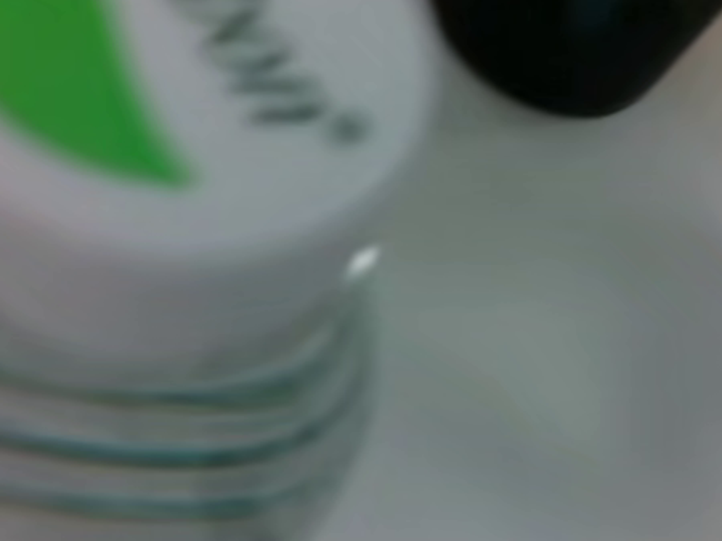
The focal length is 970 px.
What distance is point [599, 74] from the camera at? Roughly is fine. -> 27 centimetres
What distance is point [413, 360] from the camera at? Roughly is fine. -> 24 centimetres
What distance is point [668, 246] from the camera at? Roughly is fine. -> 28 centimetres
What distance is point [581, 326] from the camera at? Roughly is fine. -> 26 centimetres
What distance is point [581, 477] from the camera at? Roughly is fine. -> 24 centimetres
